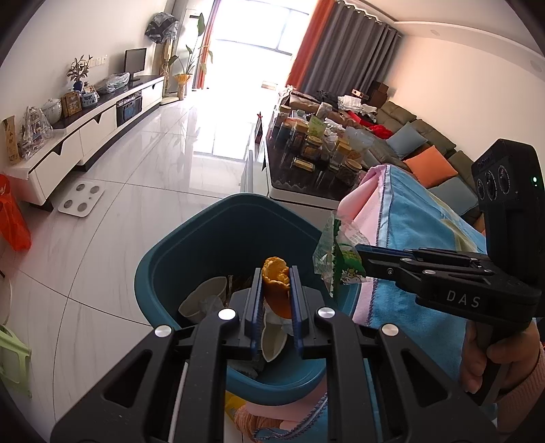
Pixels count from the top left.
The paper cup @ 204,300 further away than the pink cloth @ 366,194? True or false? Answer: false
Depth to the wrapper @ 337,256, please. Answer in meters. Answer in a sentence. Answer: It's about 0.112 m away.
Using depth, how far is the paper cup @ 204,300 from the wrapper @ 337,256 in meters? Tell me briefly. Answer: ~0.236 m
Point 159,284 and point 383,156: which is further from the camera? Tell me briefly. Answer: Looks like point 383,156.
In this photo, does point 289,57 lie less than 2 m from the point the shot was taken from? True or false? Answer: false
